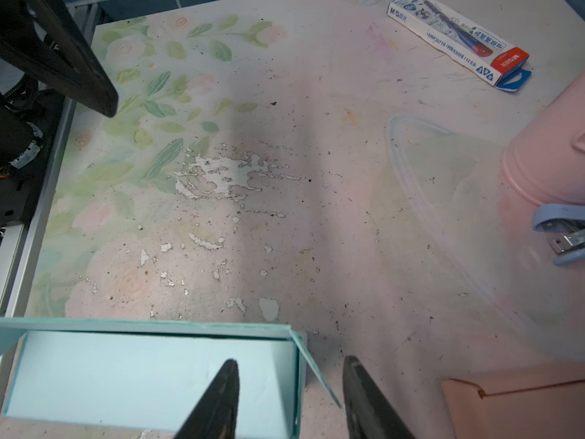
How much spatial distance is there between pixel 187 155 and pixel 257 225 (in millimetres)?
130

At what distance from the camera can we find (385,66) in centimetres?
34.2

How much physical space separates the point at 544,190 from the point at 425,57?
8.37 inches

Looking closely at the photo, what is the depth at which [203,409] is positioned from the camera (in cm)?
6.6

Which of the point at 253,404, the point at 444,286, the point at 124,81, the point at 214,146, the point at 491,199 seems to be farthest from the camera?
the point at 124,81

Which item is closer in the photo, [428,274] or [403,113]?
[428,274]

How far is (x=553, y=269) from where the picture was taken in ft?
0.746

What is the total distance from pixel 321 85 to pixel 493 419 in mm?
347

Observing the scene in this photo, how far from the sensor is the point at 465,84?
1.051 feet

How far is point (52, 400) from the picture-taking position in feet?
0.383

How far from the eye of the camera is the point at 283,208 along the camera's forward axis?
268 millimetres

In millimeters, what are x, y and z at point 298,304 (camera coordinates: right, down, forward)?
(5, 74, 228)

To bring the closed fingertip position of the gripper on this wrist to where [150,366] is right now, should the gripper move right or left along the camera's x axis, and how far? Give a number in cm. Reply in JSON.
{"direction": "left", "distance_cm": 6.5}

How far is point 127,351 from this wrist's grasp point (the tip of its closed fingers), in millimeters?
85

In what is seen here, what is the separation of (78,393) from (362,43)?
449mm

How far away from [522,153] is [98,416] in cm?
37.2

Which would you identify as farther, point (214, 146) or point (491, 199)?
point (214, 146)

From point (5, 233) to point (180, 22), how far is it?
375 mm

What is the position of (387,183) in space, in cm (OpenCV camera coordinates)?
(10.3, -3.5, 27.2)

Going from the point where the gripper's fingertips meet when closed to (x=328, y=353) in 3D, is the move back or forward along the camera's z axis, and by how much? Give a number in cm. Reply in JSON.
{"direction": "forward", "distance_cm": 11.8}

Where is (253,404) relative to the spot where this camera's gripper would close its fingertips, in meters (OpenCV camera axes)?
(-0.014, 0.023, 0.015)

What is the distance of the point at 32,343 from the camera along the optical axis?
0.127 m

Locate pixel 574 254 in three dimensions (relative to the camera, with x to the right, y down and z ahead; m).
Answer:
(0.232, 0.027, 0.208)

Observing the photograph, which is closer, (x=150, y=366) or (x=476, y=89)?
(x=150, y=366)

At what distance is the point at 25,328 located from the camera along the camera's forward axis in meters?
0.124

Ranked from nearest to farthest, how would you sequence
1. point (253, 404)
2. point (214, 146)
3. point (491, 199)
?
point (253, 404) < point (491, 199) < point (214, 146)

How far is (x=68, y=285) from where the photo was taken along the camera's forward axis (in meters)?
0.250
